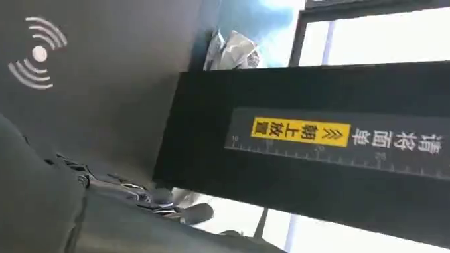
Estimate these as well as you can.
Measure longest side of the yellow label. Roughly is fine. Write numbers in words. Nine centimetres
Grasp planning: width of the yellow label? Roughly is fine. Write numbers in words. Two centimetres
